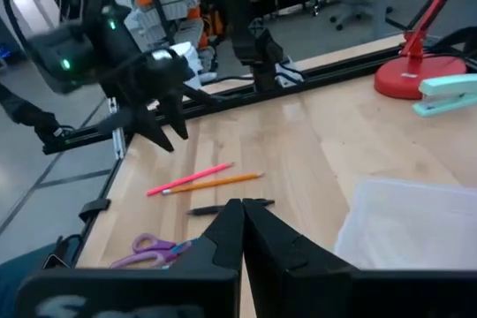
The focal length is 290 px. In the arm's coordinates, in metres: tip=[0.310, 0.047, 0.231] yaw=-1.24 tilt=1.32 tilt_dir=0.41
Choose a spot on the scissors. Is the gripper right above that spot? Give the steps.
Scissors: pixel (162, 251)
Spot straight below the gripper: below the image
Error right in the image ≈ -0.157 m
Error up in the image ≈ 0.180 m
Image right, in the arm's axes = (cos(yaw), sin(yaw)) = (cos(-1.24), sin(-1.24)) = (0.325, -0.946)
Image up, in the arm's axes = (-sin(yaw), cos(yaw)) = (0.946, 0.325)
Move = error right × image right + error up × image up = -0.157 × (0.325, -0.946) + 0.180 × (0.946, 0.325) = (0.119, 0.207) m
Goal = tip + move = (0.310, 0.047) + (0.119, 0.207) = (0.429, 0.254) m
Length of the move = √(0.119² + 0.207²) = 0.239 m
Lined up (within 0.02 m)? 0.239 ≥ 0.02, so no
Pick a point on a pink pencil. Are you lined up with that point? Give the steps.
Pink pencil: pixel (223, 166)
Spot straight below the gripper: below the image
Error right in the image ≈ -0.061 m
Error up in the image ≈ 0.348 m
Image right, in the arm's axes = (cos(yaw), sin(yaw)) = (cos(-1.24), sin(-1.24)) = (0.325, -0.946)
Image up, in the arm's axes = (-sin(yaw), cos(yaw)) = (0.946, 0.325)
Move = error right × image right + error up × image up = -0.061 × (0.325, -0.946) + 0.348 × (0.946, 0.325) = (0.309, 0.171) m
Goal = tip + move = (0.310, 0.047) + (0.309, 0.171) = (0.619, 0.218) m
Length of the move = √(0.309² + 0.171²) = 0.353 m
Lined up (within 0.02 m)? 0.353 ≥ 0.02, so no
